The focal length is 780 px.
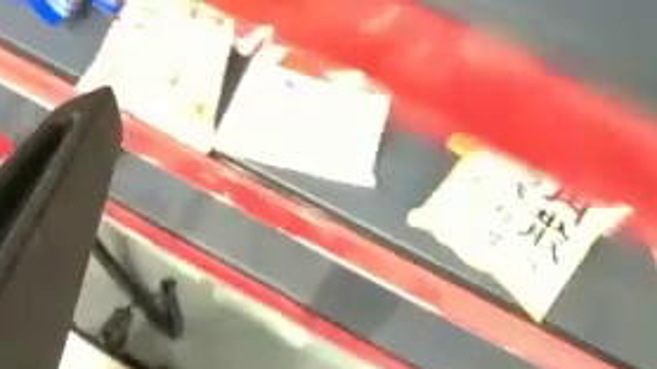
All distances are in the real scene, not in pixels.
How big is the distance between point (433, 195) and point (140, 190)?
579mm

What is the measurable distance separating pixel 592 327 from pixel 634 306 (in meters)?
0.041

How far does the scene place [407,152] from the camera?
26.55 inches

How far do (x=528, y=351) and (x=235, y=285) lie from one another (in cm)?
52.2

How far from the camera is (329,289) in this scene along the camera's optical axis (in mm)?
1073

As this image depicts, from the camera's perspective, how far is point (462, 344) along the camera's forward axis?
105.4 cm

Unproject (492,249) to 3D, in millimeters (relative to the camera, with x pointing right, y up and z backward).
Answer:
(133, -53, -634)

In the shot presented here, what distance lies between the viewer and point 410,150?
0.675 m

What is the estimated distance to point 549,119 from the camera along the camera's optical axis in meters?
0.243

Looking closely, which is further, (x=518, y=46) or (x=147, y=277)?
(x=147, y=277)

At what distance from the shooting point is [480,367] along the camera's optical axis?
1.046 meters

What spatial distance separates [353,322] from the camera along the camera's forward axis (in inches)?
41.89

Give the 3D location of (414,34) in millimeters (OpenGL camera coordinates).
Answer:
(27, 47, -244)

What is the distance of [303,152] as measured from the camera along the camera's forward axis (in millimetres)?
661

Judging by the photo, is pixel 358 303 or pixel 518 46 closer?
pixel 518 46

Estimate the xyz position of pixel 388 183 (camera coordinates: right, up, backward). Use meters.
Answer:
(0.051, 0.001, -0.666)

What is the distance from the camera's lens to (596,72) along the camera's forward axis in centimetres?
23.4

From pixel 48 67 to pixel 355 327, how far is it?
0.549 metres

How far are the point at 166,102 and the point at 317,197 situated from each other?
0.154 m

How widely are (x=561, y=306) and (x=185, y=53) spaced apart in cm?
38.0
